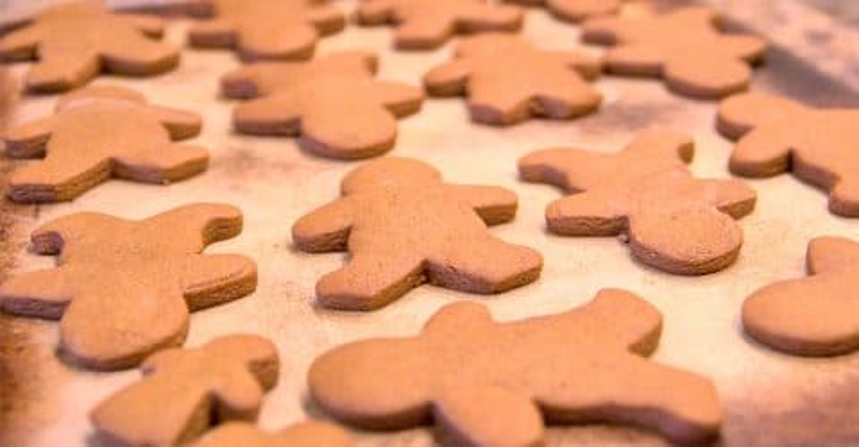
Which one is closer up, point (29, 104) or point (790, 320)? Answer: point (790, 320)
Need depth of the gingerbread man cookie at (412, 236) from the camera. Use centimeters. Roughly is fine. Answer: 53 centimetres
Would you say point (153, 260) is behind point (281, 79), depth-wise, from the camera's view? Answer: no
